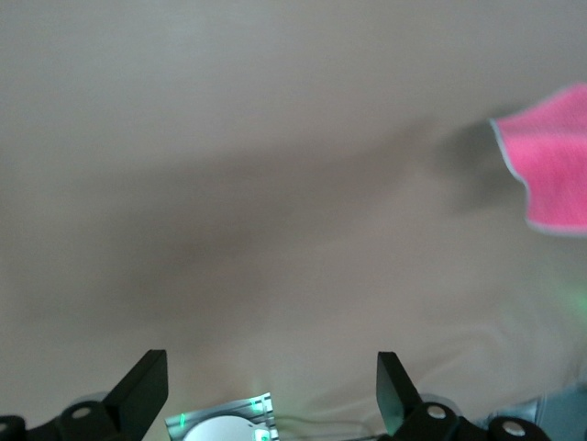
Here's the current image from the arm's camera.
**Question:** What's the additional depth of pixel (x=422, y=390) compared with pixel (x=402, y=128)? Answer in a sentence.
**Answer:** Depth difference is 248 mm.

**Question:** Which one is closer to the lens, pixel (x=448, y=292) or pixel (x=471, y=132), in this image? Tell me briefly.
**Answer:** Pixel (x=471, y=132), it seems.

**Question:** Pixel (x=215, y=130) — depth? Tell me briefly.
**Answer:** Approximately 488 mm.

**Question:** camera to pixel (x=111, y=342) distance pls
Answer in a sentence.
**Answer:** Pixel (x=111, y=342) sits about 563 mm away.

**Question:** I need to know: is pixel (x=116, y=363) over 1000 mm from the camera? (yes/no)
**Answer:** No

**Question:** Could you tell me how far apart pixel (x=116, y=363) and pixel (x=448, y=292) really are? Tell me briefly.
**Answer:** Roughly 621 mm.

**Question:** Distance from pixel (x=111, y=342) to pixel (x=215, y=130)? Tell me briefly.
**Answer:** Roughly 373 mm.

